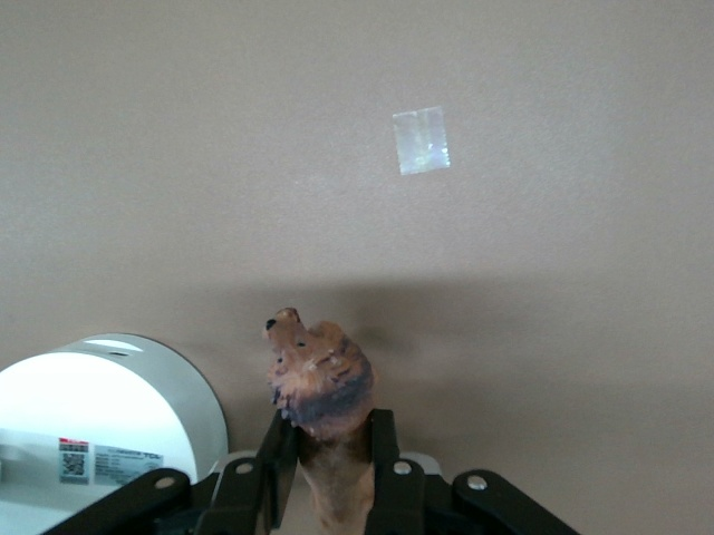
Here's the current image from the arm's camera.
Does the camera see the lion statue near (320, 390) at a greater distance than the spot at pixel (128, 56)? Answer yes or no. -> no
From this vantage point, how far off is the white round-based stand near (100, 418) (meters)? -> Looks like 0.199 m.
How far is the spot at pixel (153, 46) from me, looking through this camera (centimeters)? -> The spot at pixel (153, 46) sits about 21.2 cm away.
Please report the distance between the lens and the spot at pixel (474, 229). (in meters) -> Somewhere near 0.209 m.
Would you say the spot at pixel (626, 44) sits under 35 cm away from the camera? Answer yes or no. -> yes
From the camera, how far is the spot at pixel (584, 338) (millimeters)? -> Its depth is about 210 mm.
